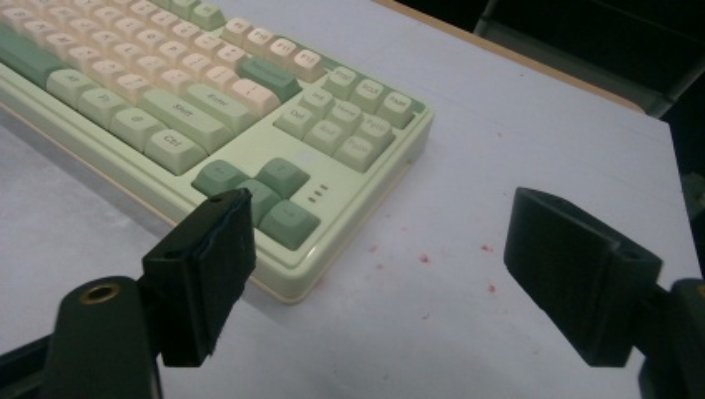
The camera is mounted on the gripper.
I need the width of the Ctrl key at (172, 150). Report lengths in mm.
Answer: 24 mm
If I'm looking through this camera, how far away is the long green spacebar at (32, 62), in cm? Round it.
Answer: 19 cm
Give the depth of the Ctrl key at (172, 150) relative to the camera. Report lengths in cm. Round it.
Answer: 16 cm
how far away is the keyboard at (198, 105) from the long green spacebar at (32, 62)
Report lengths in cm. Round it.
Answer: 9 cm
